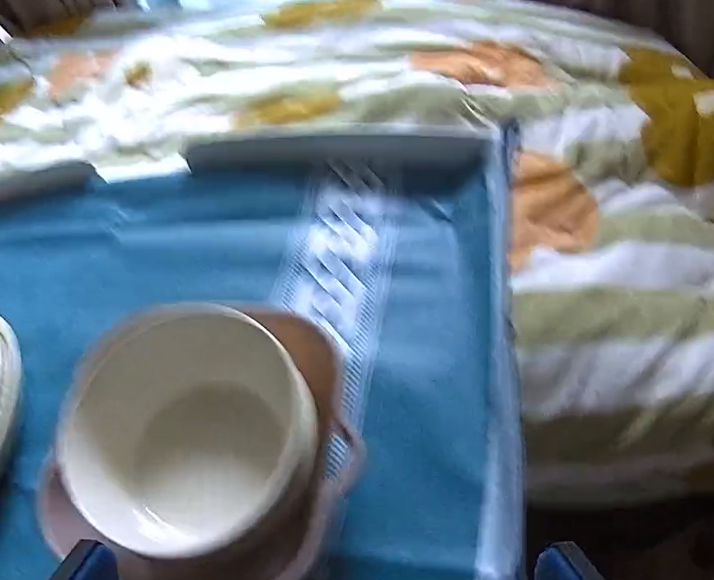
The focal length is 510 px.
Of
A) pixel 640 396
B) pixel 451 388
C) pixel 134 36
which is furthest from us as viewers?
pixel 134 36

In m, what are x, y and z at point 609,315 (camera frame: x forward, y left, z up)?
(0.514, -0.279, -0.015)

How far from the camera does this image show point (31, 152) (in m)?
0.929

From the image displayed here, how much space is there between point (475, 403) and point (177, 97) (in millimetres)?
896

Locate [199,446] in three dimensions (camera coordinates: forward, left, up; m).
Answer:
(0.223, 0.075, -0.072)

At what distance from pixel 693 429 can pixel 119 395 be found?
56.3 cm

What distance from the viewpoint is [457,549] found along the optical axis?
230 mm

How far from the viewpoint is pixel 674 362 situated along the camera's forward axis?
1.587ft

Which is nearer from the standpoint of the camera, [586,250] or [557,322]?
[557,322]

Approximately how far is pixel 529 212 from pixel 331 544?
1.663 feet

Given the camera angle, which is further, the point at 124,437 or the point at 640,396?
the point at 640,396

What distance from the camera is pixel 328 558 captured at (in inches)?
9.20

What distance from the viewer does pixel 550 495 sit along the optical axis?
0.576m

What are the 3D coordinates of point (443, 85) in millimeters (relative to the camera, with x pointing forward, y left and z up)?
(730, -134, 319)

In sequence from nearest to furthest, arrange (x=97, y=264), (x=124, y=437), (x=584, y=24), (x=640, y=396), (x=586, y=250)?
(x=124, y=437) < (x=97, y=264) < (x=640, y=396) < (x=586, y=250) < (x=584, y=24)

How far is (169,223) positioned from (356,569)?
0.310 metres

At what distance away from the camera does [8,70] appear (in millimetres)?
1141

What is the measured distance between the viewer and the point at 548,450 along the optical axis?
1.674ft

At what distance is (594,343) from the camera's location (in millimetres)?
500

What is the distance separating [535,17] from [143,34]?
0.980 m

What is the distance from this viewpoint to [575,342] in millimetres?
502

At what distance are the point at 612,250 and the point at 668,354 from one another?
0.150 metres
